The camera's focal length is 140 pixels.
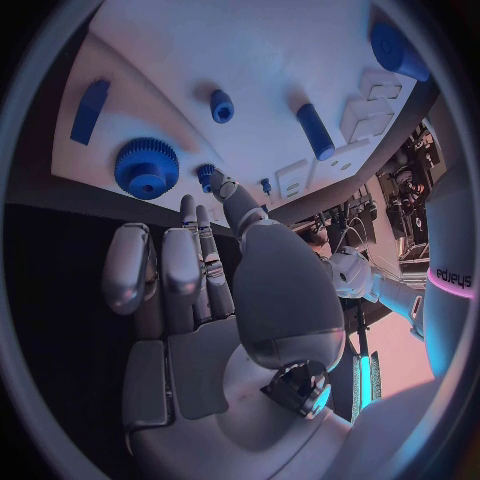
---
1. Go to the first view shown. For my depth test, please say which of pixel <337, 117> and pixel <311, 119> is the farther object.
pixel <337, 117>
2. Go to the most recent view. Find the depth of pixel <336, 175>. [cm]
23.0
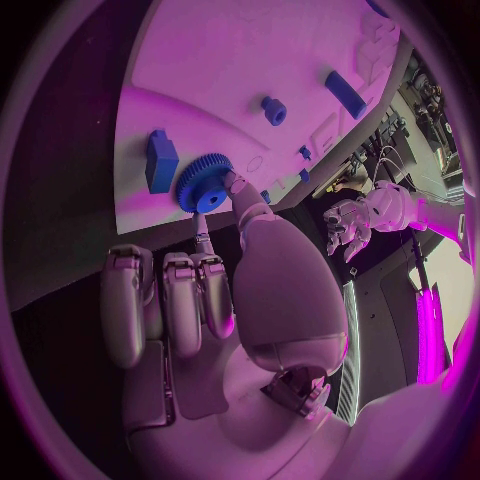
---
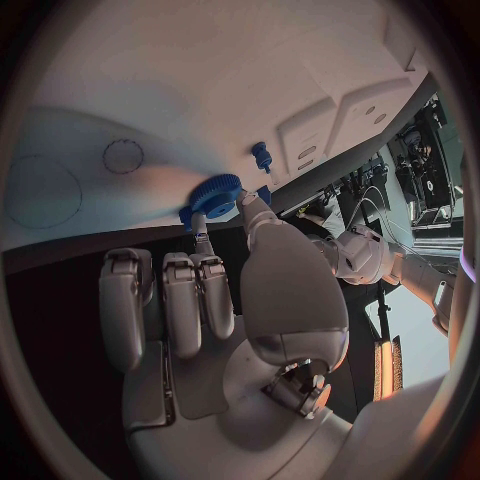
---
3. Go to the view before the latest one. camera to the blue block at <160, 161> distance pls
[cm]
5.5
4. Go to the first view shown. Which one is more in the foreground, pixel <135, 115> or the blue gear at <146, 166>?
pixel <135, 115>
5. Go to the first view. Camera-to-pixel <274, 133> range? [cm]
10.7
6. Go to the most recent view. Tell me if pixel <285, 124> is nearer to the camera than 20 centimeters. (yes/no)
yes
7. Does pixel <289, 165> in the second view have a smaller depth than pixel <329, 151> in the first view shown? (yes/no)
no
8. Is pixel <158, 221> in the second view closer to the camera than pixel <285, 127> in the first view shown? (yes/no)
no
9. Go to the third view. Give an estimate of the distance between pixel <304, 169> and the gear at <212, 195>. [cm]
15.0
